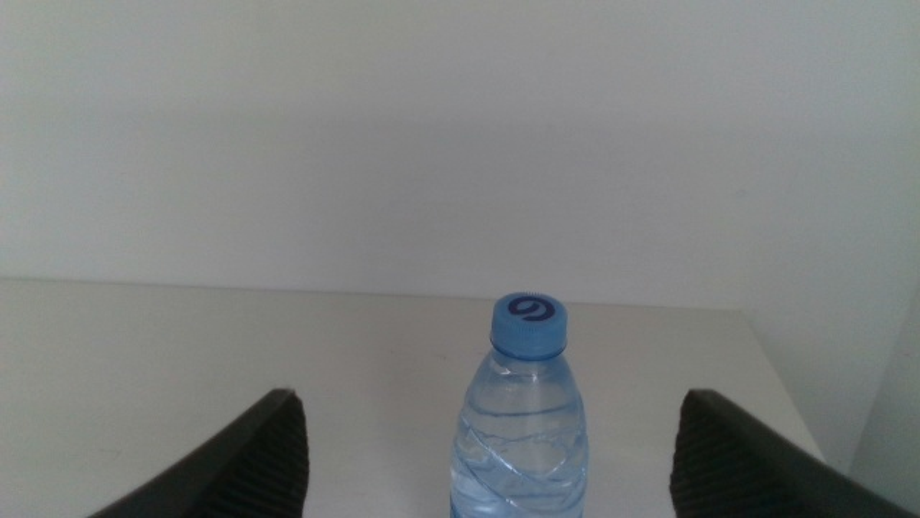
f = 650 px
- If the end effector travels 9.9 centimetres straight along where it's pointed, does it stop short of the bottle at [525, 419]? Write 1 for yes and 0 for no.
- 1
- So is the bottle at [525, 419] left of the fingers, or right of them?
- Right.
